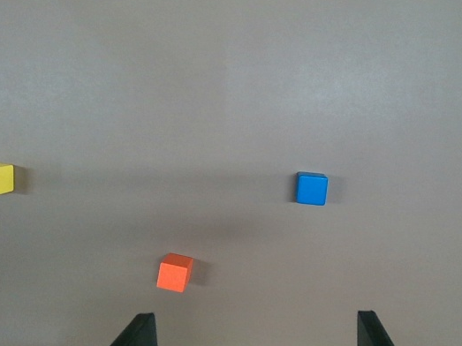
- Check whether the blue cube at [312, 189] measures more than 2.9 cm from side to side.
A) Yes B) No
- A
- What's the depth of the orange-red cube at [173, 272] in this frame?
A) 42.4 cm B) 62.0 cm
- B
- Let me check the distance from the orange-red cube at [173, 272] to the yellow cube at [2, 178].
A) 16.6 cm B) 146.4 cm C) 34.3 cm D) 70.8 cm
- C
